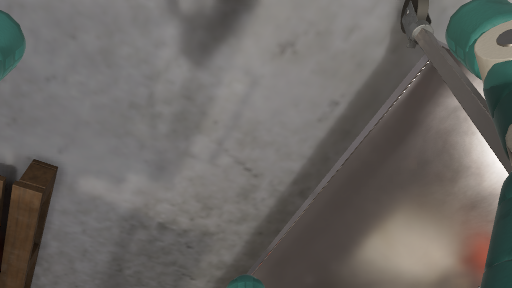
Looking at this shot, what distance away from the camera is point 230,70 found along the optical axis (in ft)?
4.101

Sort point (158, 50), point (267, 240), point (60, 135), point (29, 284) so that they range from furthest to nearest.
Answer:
point (29, 284), point (267, 240), point (60, 135), point (158, 50)

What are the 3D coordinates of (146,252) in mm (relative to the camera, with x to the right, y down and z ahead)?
(-499, 495, 1836)

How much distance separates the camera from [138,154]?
4.824 feet

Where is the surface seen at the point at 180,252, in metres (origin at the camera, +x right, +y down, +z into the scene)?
(-0.344, 0.494, 1.831)

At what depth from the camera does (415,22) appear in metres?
1.009

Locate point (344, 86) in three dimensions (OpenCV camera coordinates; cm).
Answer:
(28.1, -18.3, 127.8)

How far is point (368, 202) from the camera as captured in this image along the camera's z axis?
1.247 metres

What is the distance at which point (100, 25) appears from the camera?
1167 mm

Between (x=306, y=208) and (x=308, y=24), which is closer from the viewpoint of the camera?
(x=308, y=24)

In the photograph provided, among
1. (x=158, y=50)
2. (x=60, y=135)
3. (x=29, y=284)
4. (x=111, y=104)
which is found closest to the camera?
(x=158, y=50)

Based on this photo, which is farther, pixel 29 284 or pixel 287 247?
pixel 29 284

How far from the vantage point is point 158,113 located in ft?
4.447

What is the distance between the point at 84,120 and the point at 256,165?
2.039 feet

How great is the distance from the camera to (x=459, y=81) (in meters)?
0.795

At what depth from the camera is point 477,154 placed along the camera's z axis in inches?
44.07

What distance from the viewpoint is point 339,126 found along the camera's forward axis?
137.6 cm

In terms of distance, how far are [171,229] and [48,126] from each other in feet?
2.132

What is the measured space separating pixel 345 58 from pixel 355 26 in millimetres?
102

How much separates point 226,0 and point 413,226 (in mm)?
916

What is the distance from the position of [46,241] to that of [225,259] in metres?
0.804

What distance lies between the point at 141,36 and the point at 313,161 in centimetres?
72.8

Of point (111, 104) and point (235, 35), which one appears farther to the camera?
point (111, 104)
